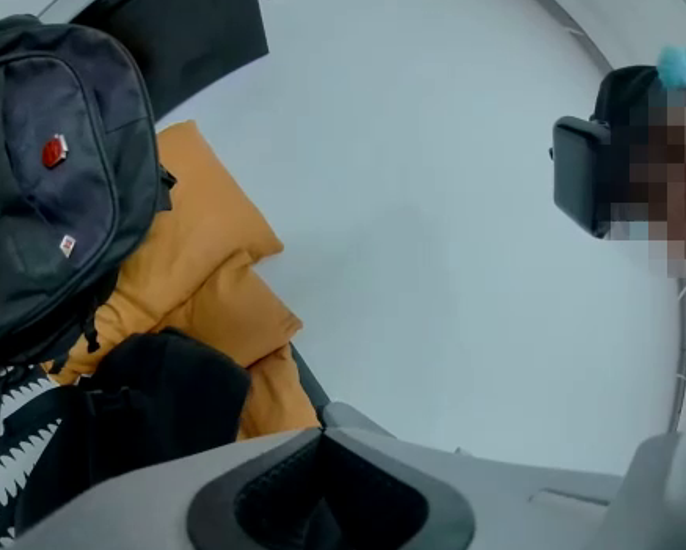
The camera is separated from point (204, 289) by 459 millimeters.
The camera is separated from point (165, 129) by 503 millimeters.
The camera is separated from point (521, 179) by 804 millimeters.
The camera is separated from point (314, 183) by 723 millimeters.
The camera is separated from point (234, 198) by 557 millimeters.
